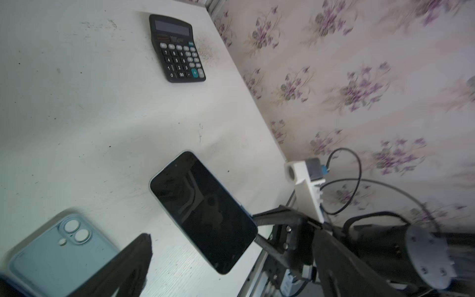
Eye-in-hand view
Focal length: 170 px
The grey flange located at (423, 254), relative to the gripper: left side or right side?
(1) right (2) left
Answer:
1
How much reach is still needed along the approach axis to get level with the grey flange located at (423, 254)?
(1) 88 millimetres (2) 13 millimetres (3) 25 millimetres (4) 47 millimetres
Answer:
4
